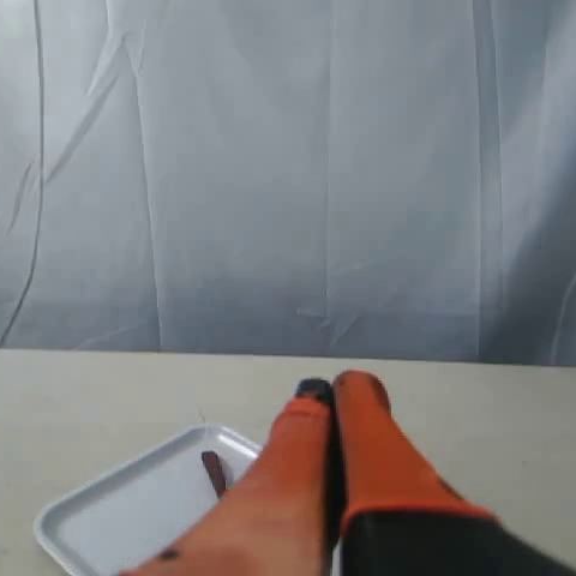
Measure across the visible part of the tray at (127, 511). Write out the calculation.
Actual span ~ 19.3 cm
Edges: (52, 556), (259, 444)
Span in pixels = sqrt((259 - 52)**2 + (556 - 444)**2) = 235 px
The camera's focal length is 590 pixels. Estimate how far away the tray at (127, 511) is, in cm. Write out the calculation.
Distance = focal length * actual span / span in pixels = 590 * 19.3 / 235 = 48.5 cm
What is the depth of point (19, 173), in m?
0.81
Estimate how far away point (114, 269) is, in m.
0.86
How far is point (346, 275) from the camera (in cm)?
85.8
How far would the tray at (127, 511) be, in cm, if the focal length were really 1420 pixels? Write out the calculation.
Distance = focal length * actual span / span in pixels = 1420 * 19.3 / 235 = 116.6 cm
